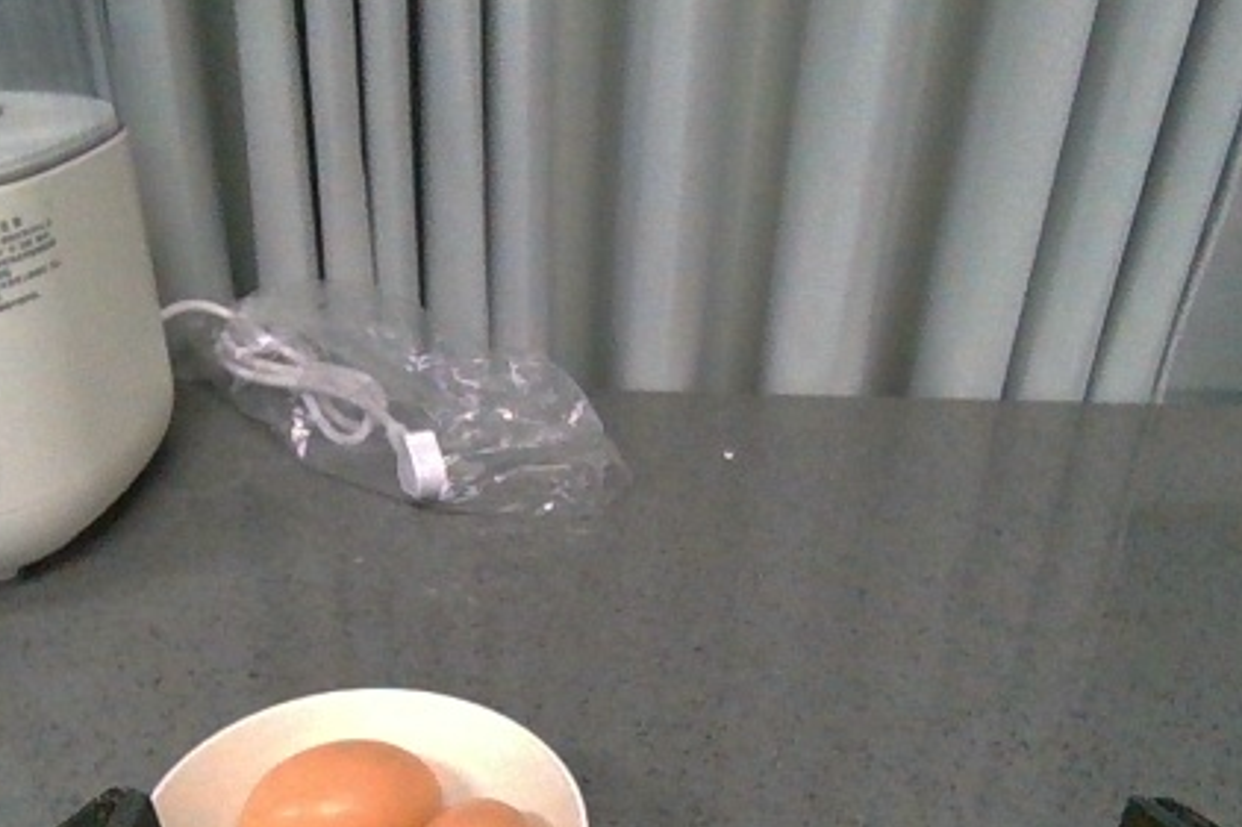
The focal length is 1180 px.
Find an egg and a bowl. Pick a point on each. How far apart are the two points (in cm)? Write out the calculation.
Egg: pixel (336, 813), depth ≈ 32.3 cm
Bowl: pixel (475, 749), depth ≈ 35.1 cm
Difference across the image ≈ 3.9 cm
Depth difference = 35.1 − 32.3 = 2.8 cm
Straight-line distance = √(difference across the image² + depth difference²) = √(3.9² + 2.8²) = 4.8 cm
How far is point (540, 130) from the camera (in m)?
0.614
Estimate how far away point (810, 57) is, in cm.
61.2
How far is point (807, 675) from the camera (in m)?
0.446
